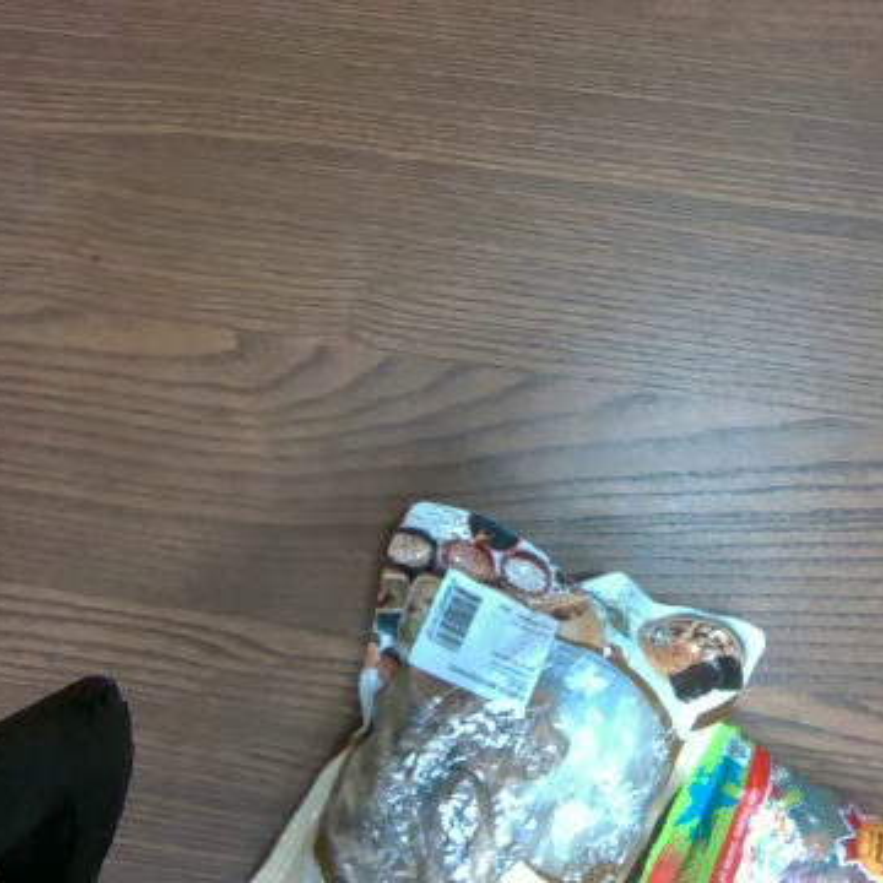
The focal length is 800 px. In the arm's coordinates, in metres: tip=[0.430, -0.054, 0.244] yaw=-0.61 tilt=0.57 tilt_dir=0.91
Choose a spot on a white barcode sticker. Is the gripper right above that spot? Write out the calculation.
White barcode sticker: pixel (481, 646)
Going straight down, the gripper lands at: (519, 591)
Error right in the image ≈ -0.015 m
Error up in the image ≈ -0.020 m
Image right, in the arm's axes = (cos(yaw), sin(yaw)) = (cos(-0.61), sin(-0.61)) = (0.820, -0.573)
Image up, in the arm's axes = (-sin(yaw), cos(yaw)) = (0.573, 0.820)
Move = error right × image right + error up × image up = -0.015 × (0.820, -0.573) + (-0.020) × (0.573, 0.820) = (-0.024, -0.008) m
New position = tip + move = (0.430, -0.054) + (-0.024, -0.008) = (0.406, -0.062) m
Distance to move = √((-0.024)² + (-0.008)²) = 0.025 m
Lined up (within 0.02 m)? 0.025 ≥ 0.02, so no
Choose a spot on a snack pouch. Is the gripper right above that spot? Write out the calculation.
Snack pouch: pixel (553, 685)
Going straight down, the gripper lands at: (519, 591)
Error right in the image ≈ 0.012 m
Error up in the image ≈ -0.035 m
Image right, in the arm's axes = (cos(yaw), sin(yaw)) = (cos(-0.61), sin(-0.61)) = (0.820, -0.573)
Image up, in the arm's axes = (-sin(yaw), cos(yaw)) = (0.573, 0.820)
Move = error right × image right + error up × image up = 0.012 × (0.820, -0.573) + (-0.035) × (0.573, 0.820) = (-0.010, -0.036) m
New position = tip + move = (0.430, -0.054) + (-0.010, -0.036) = (0.420, -0.090) m
Distance to move = √((-0.010)² + (-0.036)²) = 0.037 m
Lined up (within 0.02 m)? 0.037 ≥ 0.02, so no
